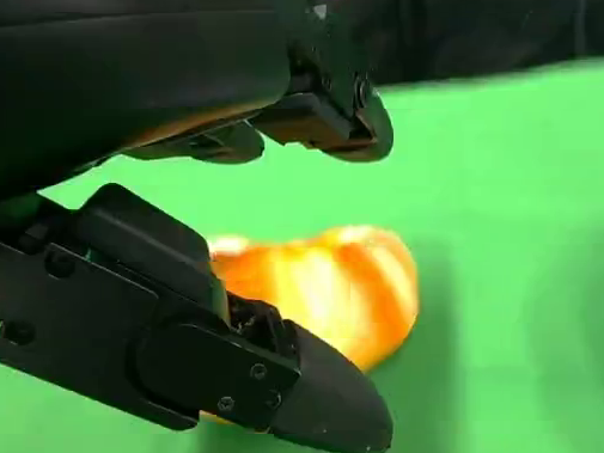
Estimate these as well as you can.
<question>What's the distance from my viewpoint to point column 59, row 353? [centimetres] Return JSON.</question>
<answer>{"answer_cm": 8.1}</answer>
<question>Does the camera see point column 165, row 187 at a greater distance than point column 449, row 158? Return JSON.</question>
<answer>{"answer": true}</answer>
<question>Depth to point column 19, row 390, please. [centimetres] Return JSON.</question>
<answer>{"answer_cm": 21.1}</answer>
